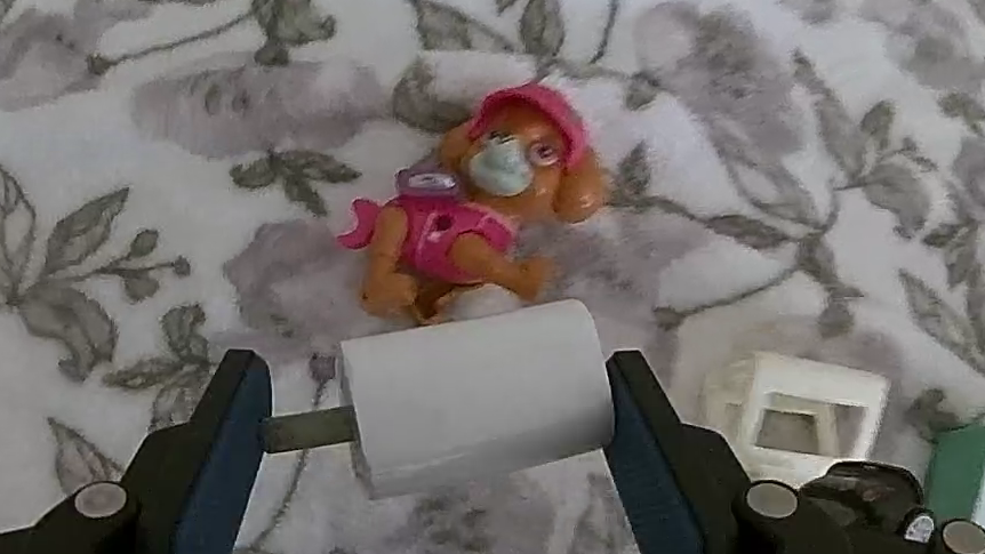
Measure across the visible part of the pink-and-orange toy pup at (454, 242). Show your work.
Physical span ≈ 7.7 cm
Edge pixels: (369, 311), (587, 136)
Span in pixels = √((587 - 369)² + (311 - 136)²) = 280 px
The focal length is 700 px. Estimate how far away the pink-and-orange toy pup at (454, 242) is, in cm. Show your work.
Distance from the camera = focal length · physical span / span in pixels = 700 · 7.7 / 280 = 19.2 cm
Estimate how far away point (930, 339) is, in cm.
20.1
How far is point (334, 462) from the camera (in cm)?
18.3
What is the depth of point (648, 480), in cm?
8.9
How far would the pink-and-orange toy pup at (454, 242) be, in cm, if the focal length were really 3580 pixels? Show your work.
Distance from the camera = focal length · physical span / span in pixels = 3580 · 7.7 / 280 = 98.5 cm
